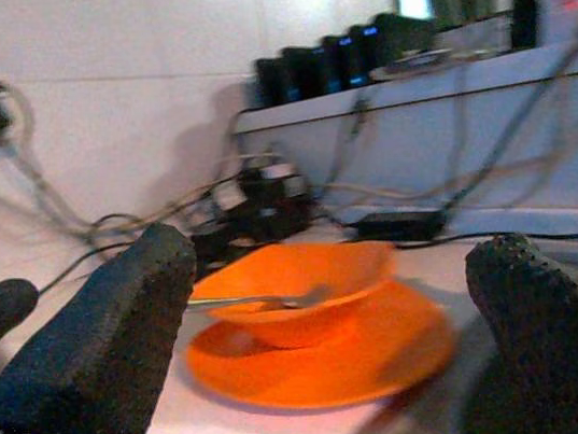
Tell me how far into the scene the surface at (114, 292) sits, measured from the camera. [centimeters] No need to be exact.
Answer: 7 centimeters
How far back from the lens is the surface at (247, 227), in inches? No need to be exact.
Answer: 31 inches
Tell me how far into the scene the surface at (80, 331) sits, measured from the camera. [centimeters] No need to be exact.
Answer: 6 centimeters
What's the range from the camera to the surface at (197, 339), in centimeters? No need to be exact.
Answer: 40 centimeters
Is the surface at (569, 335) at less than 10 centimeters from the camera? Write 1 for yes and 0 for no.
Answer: 1
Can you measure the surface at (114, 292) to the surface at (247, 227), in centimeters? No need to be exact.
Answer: 71 centimeters
